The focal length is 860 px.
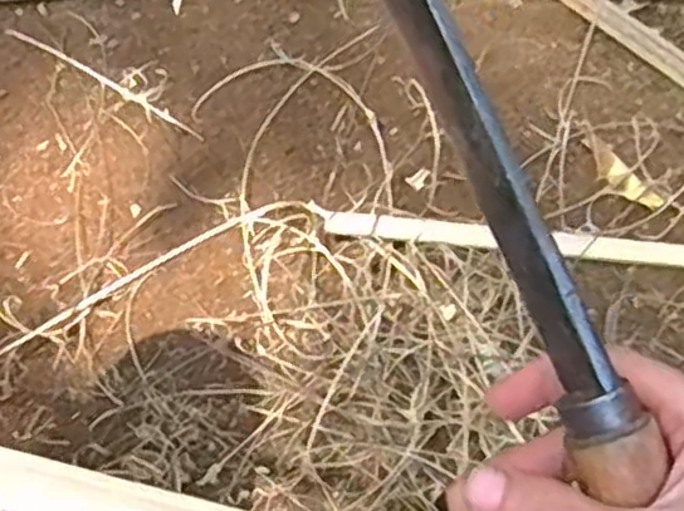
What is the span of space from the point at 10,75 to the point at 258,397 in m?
0.453

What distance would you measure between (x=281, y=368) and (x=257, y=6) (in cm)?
42.1

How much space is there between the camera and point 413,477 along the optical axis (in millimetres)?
732

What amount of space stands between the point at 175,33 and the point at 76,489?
76.6 cm

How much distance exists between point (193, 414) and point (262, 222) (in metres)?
0.200

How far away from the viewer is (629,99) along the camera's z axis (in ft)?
2.924

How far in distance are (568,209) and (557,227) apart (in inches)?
0.90

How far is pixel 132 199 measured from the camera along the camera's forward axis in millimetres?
869

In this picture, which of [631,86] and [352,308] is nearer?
[352,308]

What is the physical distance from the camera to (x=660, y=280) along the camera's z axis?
0.835 m

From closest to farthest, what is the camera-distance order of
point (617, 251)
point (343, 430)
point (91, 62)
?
point (343, 430) → point (617, 251) → point (91, 62)

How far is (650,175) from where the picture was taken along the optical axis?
86.1 cm

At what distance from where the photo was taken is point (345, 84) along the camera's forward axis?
3.014 ft

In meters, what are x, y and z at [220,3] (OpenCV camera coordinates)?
(-0.136, -0.283, 0.972)

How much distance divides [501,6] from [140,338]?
512mm

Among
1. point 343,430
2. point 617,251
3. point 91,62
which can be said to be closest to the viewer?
point 343,430

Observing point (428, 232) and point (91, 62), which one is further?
point (91, 62)

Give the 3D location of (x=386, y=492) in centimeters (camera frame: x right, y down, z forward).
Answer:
(3.8, 20.1, 72.6)

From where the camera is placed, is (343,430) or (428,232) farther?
(428,232)

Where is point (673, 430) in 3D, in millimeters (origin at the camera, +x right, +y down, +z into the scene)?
(104, 55, 272)

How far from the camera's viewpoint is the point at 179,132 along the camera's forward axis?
0.900m

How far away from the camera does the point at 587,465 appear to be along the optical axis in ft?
0.896

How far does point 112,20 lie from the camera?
96.5 cm
